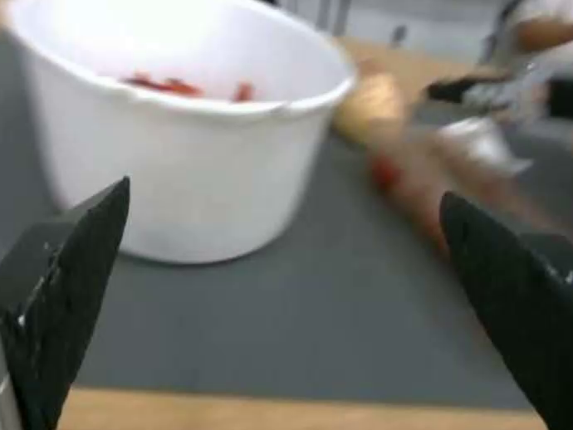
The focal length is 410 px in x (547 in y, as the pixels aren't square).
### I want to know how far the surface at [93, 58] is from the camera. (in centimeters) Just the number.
31.9

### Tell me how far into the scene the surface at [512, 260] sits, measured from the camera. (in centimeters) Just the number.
9.7

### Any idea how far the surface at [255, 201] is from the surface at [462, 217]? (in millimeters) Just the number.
149

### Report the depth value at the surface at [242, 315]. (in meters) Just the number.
0.225

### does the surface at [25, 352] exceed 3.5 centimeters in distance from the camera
yes

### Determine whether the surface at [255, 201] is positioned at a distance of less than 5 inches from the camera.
no

